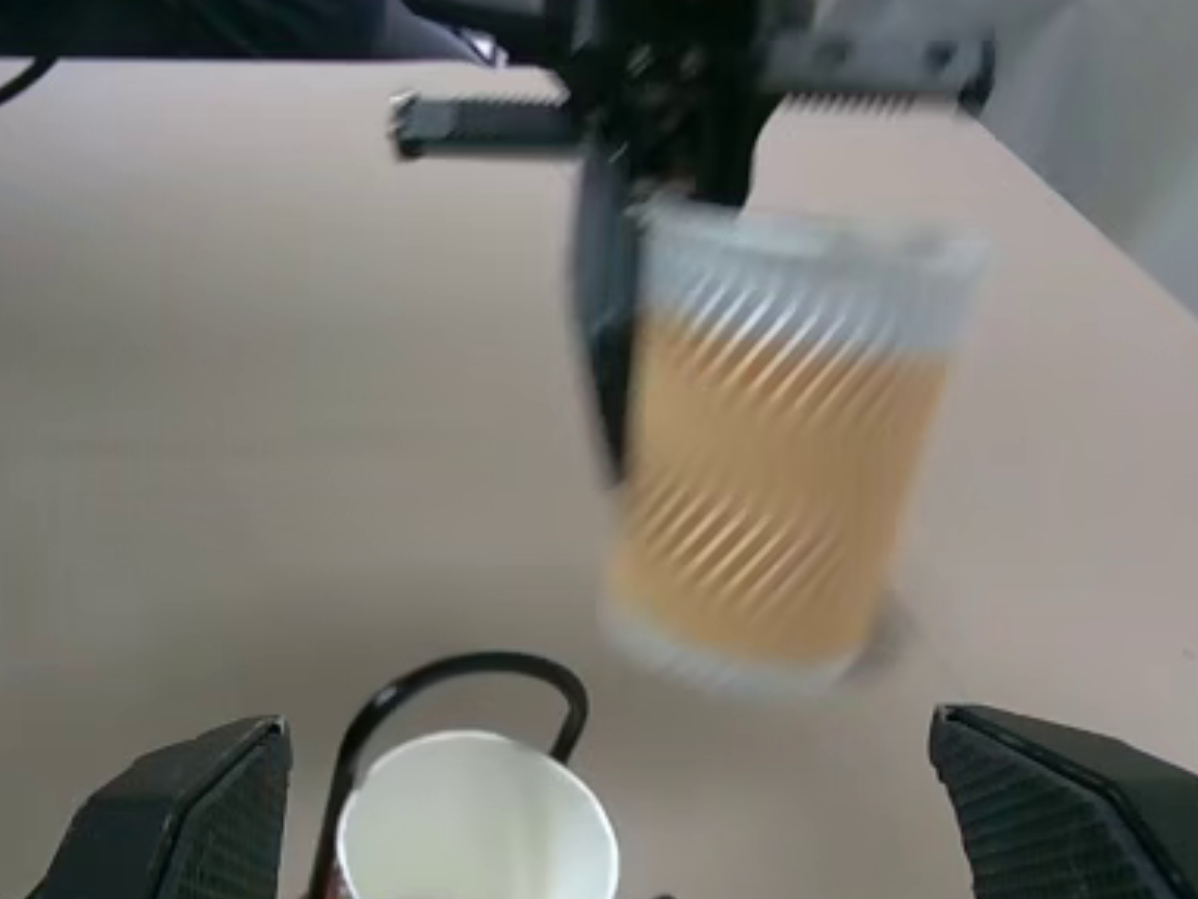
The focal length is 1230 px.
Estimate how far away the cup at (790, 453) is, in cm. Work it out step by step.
Real size ~ 5.9 cm
Opposite edges: (625, 429), (915, 472)
Size in pixels = sqrt((915 - 625)**2 + (472 - 429)**2) = 293 px
Depth = focal length * real size / size in pixels = 1230 * 5.9 / 293 = 24.8 cm
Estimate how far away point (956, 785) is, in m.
0.104
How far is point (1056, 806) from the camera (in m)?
0.084
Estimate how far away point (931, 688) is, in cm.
50.0
